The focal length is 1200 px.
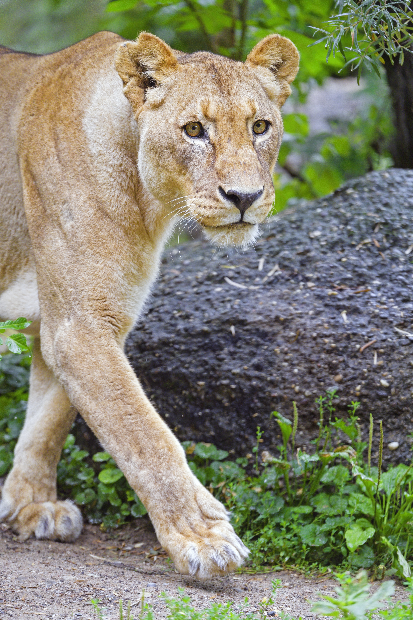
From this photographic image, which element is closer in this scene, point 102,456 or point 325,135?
point 102,456

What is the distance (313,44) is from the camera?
17.3ft

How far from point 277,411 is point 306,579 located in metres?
1.58

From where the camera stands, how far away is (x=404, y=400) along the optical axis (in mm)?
7090

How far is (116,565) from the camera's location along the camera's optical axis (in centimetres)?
641

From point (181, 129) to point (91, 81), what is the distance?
112cm

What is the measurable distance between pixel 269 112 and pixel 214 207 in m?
0.87

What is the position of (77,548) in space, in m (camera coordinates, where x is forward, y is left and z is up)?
(7.05, 0.76, -1.40)

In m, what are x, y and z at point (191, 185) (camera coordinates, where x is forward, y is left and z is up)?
(5.88, 0.07, 0.61)

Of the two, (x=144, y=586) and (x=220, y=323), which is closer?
(x=144, y=586)

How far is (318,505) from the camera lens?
21.4 ft

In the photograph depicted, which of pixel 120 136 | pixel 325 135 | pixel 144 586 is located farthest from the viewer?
pixel 325 135

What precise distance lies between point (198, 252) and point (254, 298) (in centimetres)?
198

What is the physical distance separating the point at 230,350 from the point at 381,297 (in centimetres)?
106

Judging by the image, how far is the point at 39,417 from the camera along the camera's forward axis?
7.73 metres

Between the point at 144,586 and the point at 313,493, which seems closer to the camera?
the point at 144,586

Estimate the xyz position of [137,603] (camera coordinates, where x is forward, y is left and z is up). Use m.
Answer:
(5.04, 0.29, -1.24)

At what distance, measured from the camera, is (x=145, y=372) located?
832 centimetres

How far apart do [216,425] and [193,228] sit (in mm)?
1669

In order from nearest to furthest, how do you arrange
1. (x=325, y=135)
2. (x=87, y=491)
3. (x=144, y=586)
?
(x=144, y=586), (x=87, y=491), (x=325, y=135)

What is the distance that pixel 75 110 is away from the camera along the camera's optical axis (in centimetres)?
671

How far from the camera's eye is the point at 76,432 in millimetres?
8789

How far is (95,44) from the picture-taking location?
730 centimetres
